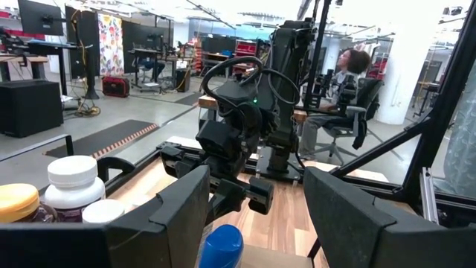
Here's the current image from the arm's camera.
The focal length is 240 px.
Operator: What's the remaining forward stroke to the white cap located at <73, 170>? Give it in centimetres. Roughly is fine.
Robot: ~15 centimetres
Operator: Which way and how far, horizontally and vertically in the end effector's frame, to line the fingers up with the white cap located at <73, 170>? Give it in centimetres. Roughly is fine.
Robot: left 21 centimetres, then down 8 centimetres
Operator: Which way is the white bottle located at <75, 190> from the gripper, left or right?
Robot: left
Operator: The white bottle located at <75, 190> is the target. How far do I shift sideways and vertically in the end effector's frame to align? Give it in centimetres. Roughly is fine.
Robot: left 21 centimetres, then down 10 centimetres
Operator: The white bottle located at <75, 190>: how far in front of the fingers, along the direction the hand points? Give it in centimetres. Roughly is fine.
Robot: ~15 centimetres
